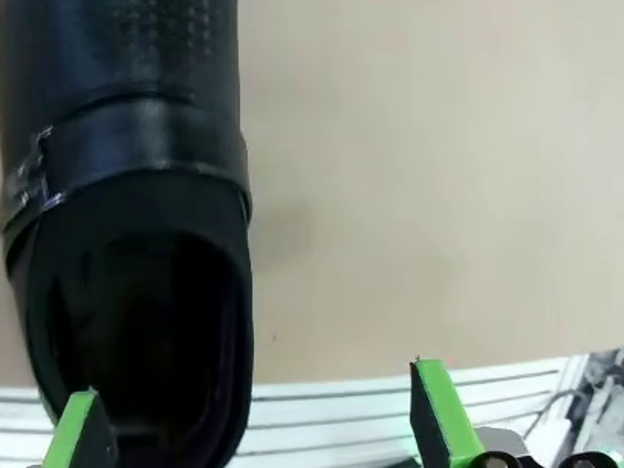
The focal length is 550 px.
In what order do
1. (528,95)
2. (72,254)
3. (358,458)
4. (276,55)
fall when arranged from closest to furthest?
(72,254) < (276,55) < (528,95) < (358,458)

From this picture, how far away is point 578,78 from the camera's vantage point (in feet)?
1.059

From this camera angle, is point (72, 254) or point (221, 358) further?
point (221, 358)

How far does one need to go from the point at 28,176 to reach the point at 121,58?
43mm

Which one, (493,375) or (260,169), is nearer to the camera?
(260,169)

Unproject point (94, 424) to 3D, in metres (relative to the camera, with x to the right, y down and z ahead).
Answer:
(-0.053, 0.047, 0.123)

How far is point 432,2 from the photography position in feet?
0.856

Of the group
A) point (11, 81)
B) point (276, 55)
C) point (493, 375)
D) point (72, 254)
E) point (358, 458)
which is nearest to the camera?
point (72, 254)

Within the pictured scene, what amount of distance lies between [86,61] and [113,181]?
0.039 metres

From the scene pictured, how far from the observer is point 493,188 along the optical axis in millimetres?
316

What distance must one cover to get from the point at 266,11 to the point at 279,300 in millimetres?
139

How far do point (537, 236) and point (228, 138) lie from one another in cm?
25.7

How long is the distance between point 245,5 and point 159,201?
0.124 metres

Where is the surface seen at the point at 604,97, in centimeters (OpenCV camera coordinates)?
(20.5, -9.3, 34.0)

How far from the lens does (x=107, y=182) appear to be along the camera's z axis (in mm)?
136

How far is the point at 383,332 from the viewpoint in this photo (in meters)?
0.313

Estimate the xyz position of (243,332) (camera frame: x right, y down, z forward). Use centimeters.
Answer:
(-2.1, 3.1, 17.1)

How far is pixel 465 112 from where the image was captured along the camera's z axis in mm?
291

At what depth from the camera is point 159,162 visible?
0.458 feet

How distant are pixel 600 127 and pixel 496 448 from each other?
0.315 meters

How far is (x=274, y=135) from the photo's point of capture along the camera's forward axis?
0.248 metres

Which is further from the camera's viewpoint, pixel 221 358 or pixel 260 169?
pixel 260 169

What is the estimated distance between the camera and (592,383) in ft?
7.045
